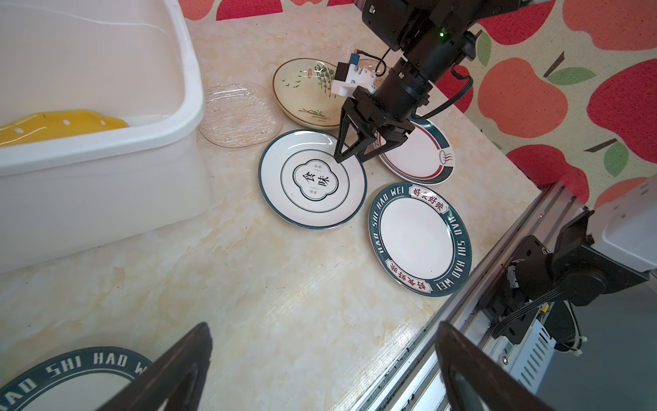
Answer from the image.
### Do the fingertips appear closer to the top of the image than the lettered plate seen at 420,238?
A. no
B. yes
A

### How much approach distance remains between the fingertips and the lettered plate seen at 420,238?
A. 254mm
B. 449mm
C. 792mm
A

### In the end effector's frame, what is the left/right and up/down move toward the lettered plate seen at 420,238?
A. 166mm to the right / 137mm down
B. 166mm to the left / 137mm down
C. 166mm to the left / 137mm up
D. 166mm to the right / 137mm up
A

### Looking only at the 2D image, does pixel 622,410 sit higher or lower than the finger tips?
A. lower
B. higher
A

